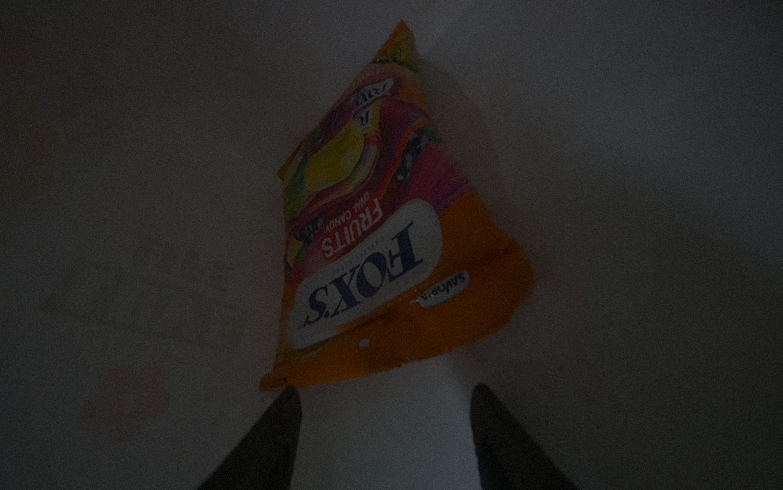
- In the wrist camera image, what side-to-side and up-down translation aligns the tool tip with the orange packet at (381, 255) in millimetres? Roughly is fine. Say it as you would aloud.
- Left zero millimetres and up twenty-eight millimetres.
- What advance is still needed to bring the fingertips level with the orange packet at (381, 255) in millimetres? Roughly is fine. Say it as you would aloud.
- Forty-five millimetres.
